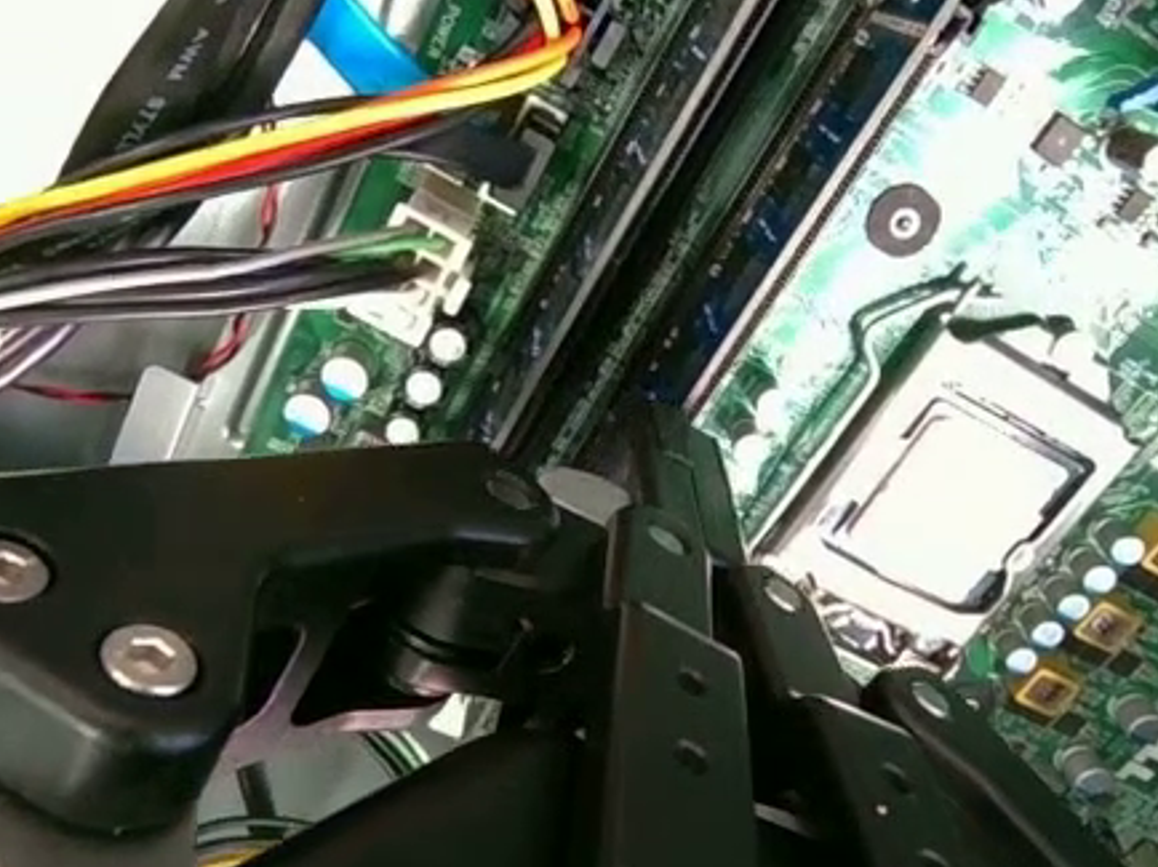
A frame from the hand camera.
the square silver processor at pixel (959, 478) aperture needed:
5.4 cm
